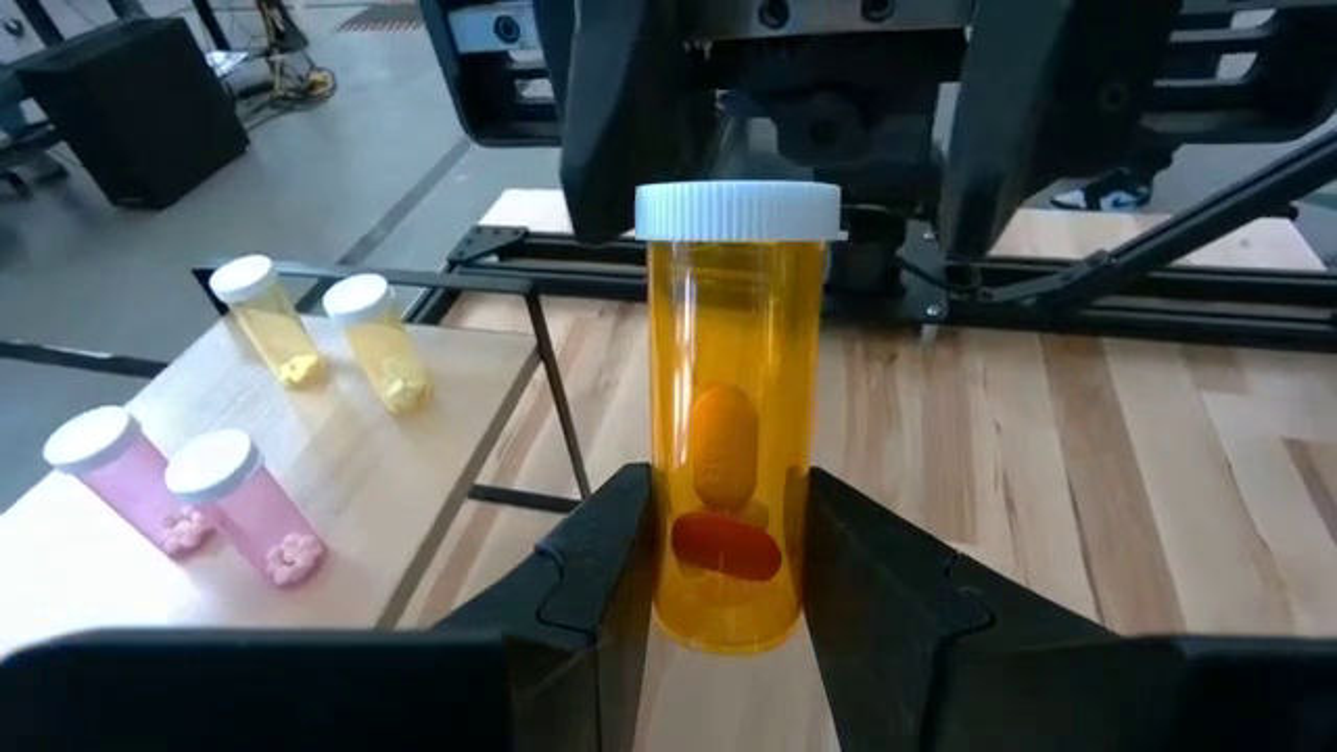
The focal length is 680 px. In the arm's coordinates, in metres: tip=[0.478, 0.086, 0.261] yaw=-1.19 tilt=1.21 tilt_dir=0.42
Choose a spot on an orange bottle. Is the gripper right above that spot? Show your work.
Orange bottle: pixel (730, 418)
Spot straight below the gripper: (735, 499)
Error right in the image ≈ 0.000 m
Error up in the image ≈ -0.004 m
Image right, in the arm's axes = (cos(yaw), sin(yaw)) = (cos(-1.19), sin(-1.19)) = (0.372, -0.928)
Image up, in the arm's axes = (-sin(yaw), cos(yaw)) = (0.928, 0.372)
Move = error right * image right + error up * image up = 0.000 * (0.372, -0.928) + (-0.004) * (0.928, 0.372) = (-0.004, -0.001) m
Goal = tip + move = (0.478, 0.086) + (-0.004, -0.001) = (0.474, 0.085) m
Distance to move = sqrt((-0.004)^2 + (-0.001)^2) = 0.004 m
Lined up (within 0.02 m)? 0.004 < 0.02, so yes
